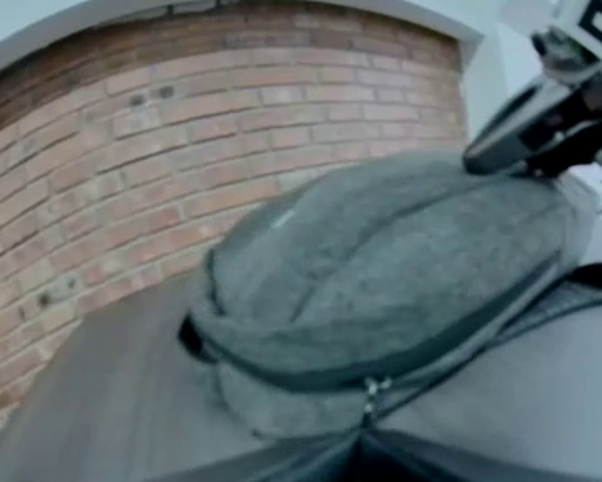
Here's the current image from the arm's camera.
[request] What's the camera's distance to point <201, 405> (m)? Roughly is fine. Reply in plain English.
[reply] Its depth is about 0.17 m.
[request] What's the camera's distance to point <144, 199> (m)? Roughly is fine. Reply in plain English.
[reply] Its depth is about 0.59 m.
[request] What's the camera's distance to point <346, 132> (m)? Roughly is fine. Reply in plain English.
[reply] Its depth is about 0.75 m.
